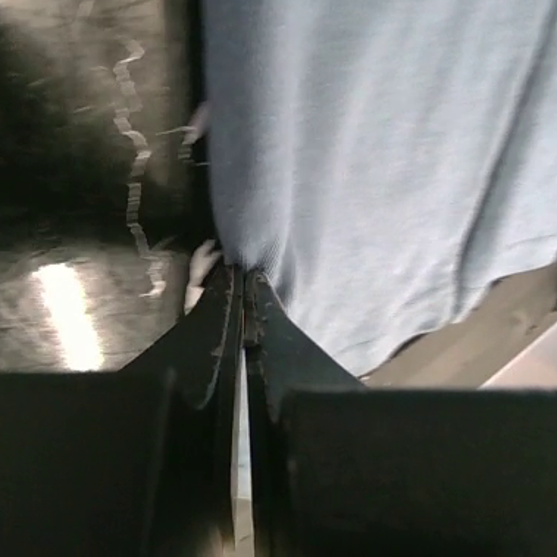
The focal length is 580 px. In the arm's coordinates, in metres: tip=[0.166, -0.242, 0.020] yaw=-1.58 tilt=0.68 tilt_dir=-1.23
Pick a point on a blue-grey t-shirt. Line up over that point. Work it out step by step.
Blue-grey t-shirt: at (425, 85)
Spot straight below the gripper: (215, 256)
Offset right in the picture: about 0.071 m
Offset up in the picture: about 0.035 m
Picture right, in the arm's axes = (cos(yaw), sin(yaw)) = (cos(-1.58), sin(-1.58)) = (-0.009, -1.000)
Picture up, in the arm's axes = (-sin(yaw), cos(yaw)) = (1.000, -0.009)
Move = offset right * picture right + offset up * picture up = 0.071 * (-0.009, -1.000) + 0.035 * (1.000, -0.009) = (0.034, -0.071) m
New position = tip + move = (0.166, -0.242) + (0.034, -0.071) = (0.200, -0.313) m
Length of the move = sqrt(0.034^2 + (-0.071)^2) = 0.079 m
Lined up before moving (within 0.02 m)? 0.079 >= 0.02, so no
